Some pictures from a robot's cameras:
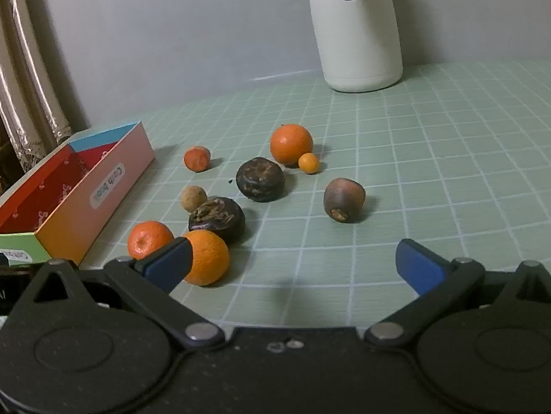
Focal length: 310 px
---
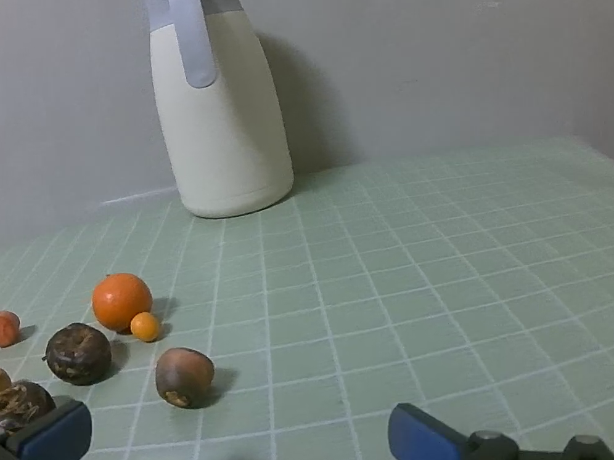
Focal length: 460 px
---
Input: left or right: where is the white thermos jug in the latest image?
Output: Left
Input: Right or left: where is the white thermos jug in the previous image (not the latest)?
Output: Right
